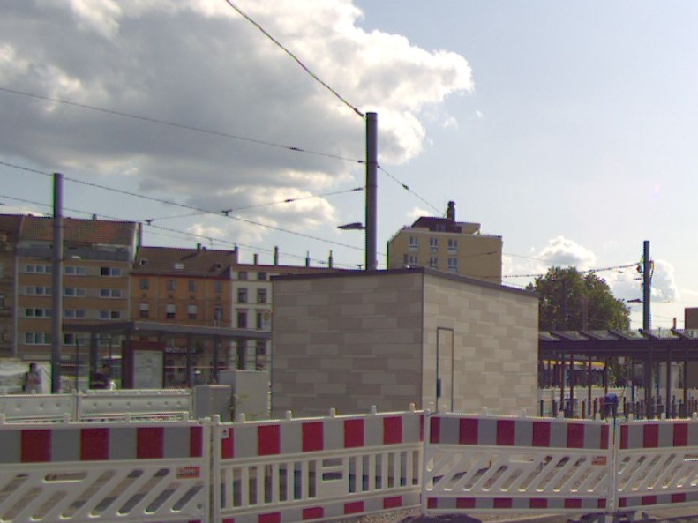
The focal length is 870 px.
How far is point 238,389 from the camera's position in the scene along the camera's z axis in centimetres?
1542

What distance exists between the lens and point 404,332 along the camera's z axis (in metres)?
12.1

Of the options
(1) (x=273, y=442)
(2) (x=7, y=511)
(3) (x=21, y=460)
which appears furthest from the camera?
(2) (x=7, y=511)

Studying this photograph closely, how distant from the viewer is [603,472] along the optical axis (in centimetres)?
1350

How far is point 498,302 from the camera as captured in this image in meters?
14.0

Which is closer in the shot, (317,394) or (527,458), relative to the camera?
(317,394)

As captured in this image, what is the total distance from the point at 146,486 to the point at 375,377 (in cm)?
352

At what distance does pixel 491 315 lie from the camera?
1372cm

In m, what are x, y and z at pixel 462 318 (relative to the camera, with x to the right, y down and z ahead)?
(1.70, 0.82, 13.05)

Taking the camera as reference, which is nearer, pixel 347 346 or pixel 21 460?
pixel 21 460

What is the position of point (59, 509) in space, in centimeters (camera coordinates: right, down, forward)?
(-332, 282, 1093)

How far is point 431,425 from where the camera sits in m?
8.38

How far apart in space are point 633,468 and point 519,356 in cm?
271

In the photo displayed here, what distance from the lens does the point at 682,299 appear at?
3751cm

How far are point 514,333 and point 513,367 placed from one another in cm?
56

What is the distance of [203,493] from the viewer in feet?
39.3

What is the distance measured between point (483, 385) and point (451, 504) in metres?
5.22

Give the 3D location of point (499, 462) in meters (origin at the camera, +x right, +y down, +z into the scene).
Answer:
(2.39, 3.12, 13.74)

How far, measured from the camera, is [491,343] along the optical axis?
44.9 feet

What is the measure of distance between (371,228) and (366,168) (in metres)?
1.29

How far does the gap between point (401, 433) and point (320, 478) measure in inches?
183

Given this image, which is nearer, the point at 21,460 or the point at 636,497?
the point at 21,460

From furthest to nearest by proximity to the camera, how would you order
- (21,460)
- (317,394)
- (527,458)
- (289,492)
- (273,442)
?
(527,458), (317,394), (289,492), (273,442), (21,460)
